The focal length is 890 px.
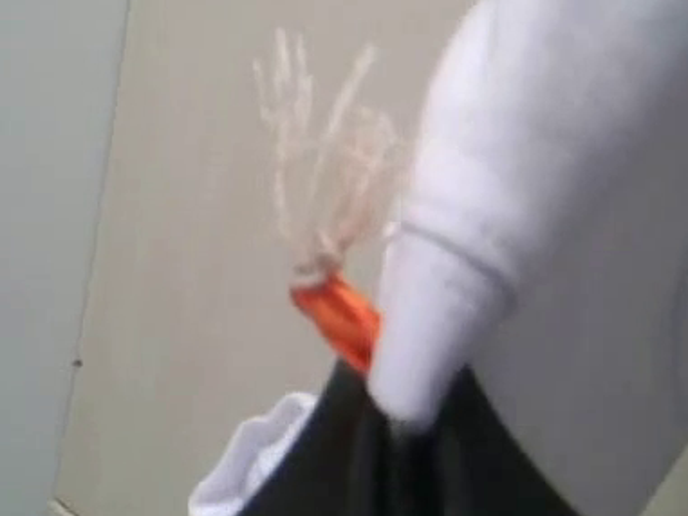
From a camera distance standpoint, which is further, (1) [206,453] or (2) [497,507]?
(1) [206,453]

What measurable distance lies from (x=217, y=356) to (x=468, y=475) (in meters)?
0.566

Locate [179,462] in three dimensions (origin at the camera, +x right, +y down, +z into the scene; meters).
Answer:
(-0.120, 0.149, 0.680)

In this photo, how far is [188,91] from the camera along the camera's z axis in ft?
2.060

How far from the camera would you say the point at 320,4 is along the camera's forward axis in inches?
21.41

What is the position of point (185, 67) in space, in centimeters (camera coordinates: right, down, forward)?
(-11.2, -13.5, 62.8)

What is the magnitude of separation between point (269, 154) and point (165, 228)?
0.119 meters

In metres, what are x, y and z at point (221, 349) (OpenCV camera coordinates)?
(-0.086, 0.063, 0.638)

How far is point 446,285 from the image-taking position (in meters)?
0.105

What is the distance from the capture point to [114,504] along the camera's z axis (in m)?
0.733

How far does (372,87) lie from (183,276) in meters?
0.218

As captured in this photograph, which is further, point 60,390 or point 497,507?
point 60,390

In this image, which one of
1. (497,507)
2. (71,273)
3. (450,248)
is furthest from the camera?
(71,273)

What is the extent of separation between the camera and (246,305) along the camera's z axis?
0.618 meters

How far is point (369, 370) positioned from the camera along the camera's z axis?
0.353 ft

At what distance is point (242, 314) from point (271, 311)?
1.08 inches

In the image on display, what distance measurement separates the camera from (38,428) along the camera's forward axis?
73.6cm

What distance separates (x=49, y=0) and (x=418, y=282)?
0.566 meters

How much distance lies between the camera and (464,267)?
0.106 m

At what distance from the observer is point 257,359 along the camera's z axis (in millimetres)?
618

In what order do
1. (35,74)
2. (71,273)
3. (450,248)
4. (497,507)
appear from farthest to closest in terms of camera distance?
1. (71,273)
2. (35,74)
3. (450,248)
4. (497,507)

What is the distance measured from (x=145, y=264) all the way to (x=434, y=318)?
598 mm

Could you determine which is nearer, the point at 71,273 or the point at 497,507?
the point at 497,507
